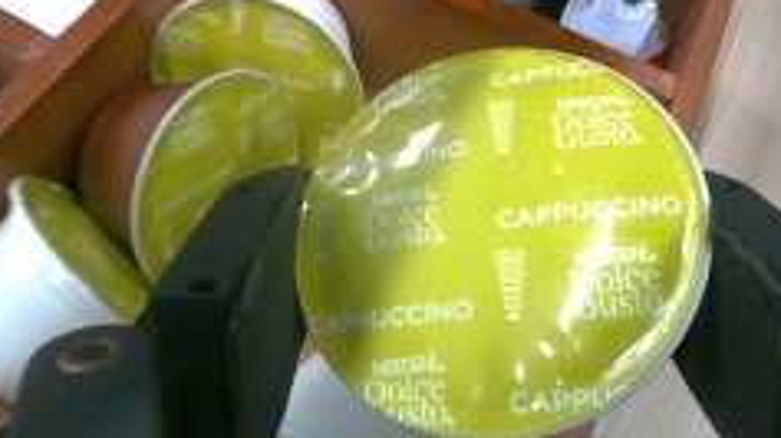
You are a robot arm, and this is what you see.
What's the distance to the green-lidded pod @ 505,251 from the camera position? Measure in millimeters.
Approximately 79mm
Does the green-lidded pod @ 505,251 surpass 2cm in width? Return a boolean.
True
